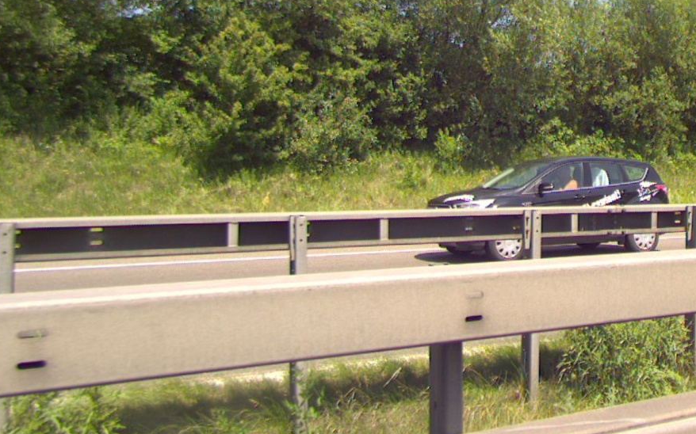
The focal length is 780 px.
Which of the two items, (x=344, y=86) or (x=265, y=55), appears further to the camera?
(x=344, y=86)

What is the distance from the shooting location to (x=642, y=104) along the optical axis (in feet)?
100

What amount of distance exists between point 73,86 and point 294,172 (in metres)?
7.34

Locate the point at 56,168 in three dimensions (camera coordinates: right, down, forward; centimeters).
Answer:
(-743, -131, 2260)

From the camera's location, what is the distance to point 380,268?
10.9m

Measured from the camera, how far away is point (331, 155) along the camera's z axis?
25402mm

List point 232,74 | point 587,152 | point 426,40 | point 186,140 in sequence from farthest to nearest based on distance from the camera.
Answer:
point 587,152, point 426,40, point 186,140, point 232,74

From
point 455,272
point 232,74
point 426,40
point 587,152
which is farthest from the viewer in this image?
point 587,152

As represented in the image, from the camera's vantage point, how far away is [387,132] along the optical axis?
27.4 meters

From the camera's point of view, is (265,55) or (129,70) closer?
(265,55)

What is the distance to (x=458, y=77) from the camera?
27426mm

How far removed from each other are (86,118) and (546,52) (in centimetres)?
1443

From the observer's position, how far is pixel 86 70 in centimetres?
2614

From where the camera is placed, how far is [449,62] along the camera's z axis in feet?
90.1

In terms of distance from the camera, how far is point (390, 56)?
87.2 feet

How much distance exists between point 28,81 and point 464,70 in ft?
44.6

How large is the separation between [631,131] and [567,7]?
19.1 ft

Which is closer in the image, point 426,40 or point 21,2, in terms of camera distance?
point 21,2

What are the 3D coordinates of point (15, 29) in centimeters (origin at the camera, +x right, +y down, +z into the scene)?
(-953, -537, 2516)

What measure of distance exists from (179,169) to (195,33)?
502 cm

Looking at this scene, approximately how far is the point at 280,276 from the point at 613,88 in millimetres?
23065

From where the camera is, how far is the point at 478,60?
92.0ft

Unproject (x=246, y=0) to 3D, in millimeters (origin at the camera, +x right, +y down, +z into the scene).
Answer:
(-3350, -7013, 27080)
